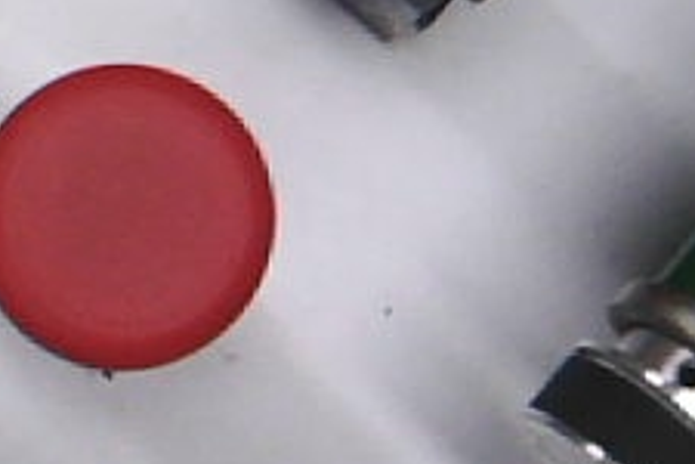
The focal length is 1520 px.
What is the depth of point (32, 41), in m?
0.268
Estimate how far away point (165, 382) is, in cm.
26.0
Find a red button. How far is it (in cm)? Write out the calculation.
Pixel: (122, 208)
Opposite edges: (122, 66), (122, 366)
Span in the image = 366 - 66 = 300 px
True span ≈ 3.7 cm
Depth = focal length * true span / span in the image = 1520 * 3.7 / 300 = 18.7 cm
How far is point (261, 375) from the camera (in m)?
0.262
